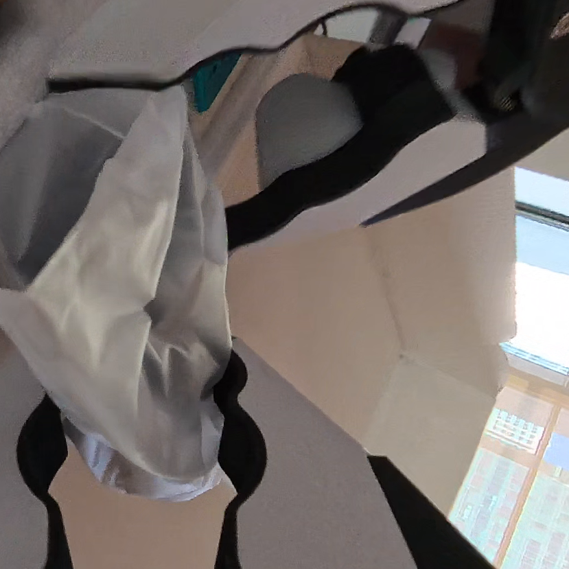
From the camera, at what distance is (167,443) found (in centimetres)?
10.0

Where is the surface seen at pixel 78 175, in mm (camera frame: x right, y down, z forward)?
(-50, -26, 131)

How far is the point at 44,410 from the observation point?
0.094 meters

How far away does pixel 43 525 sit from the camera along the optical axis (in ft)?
0.226

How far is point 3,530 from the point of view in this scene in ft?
0.219

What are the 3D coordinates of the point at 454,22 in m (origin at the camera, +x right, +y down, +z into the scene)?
(0.042, -0.069, 0.183)

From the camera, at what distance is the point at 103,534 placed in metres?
0.213

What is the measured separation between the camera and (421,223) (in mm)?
359

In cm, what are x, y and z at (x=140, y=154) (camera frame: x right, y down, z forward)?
(-2.7, -2.3, 10.3)

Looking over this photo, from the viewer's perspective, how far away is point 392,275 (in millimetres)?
409

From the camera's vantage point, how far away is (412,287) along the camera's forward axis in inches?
16.25

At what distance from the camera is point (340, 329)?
374 mm
